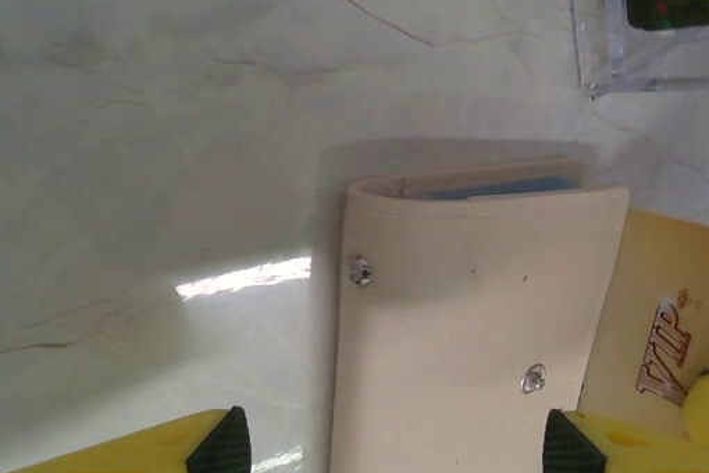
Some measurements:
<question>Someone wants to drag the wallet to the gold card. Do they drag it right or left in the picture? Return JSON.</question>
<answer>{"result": "right"}</answer>
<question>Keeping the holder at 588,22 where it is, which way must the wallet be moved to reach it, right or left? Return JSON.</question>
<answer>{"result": "right"}</answer>
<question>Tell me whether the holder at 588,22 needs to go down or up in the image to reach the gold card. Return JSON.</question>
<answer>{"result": "down"}</answer>
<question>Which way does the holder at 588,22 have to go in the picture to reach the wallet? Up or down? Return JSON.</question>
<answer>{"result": "down"}</answer>
